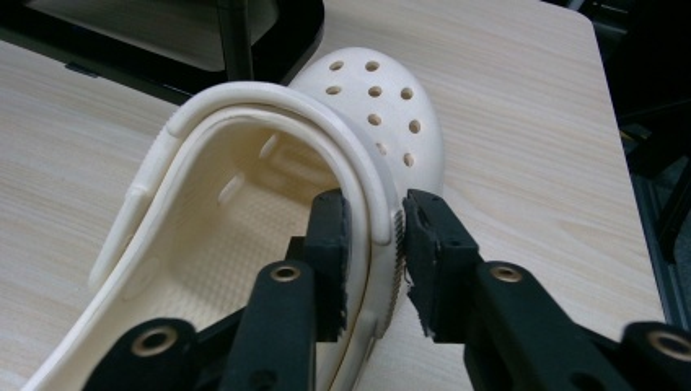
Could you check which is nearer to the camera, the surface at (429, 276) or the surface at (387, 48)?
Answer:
the surface at (429, 276)
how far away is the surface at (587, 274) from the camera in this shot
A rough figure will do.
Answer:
21 cm
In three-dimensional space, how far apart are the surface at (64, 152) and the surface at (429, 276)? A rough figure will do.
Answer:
23 cm
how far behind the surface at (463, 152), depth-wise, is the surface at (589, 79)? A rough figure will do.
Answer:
9 cm
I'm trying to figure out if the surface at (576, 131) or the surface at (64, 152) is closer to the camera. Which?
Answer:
the surface at (64, 152)
